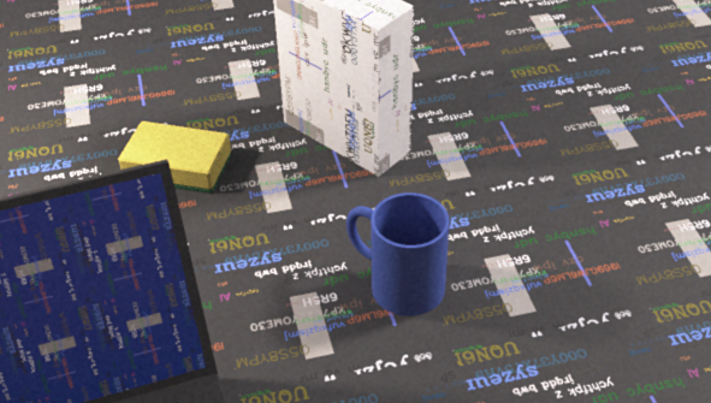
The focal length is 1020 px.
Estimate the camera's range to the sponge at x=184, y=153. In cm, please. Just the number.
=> 114
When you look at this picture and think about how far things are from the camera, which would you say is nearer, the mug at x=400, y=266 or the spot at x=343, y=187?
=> mug at x=400, y=266
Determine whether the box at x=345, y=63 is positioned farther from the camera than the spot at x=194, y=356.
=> yes
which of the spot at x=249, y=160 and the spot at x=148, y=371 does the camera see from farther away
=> spot at x=249, y=160
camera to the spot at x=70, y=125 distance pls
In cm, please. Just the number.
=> 123
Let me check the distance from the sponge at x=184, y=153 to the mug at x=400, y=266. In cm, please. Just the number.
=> 32
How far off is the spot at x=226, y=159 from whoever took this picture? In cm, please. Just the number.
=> 117
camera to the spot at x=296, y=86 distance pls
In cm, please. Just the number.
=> 117
